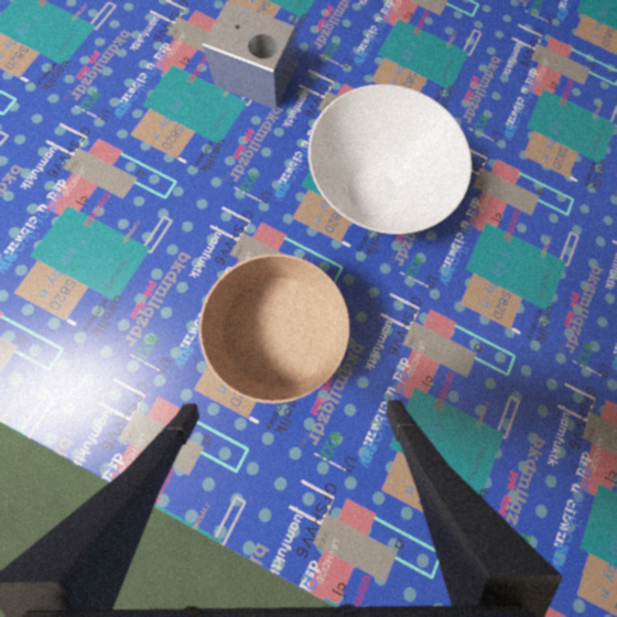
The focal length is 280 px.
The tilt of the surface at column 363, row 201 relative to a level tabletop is 0 degrees.
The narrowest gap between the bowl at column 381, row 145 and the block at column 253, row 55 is 7.2 centimeters.
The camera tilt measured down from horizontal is 80 degrees.
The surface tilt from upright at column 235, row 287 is 8 degrees.
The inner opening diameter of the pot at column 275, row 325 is 11.2 centimeters.
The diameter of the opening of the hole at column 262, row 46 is 2.8 centimeters.
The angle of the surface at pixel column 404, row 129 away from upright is 39 degrees.
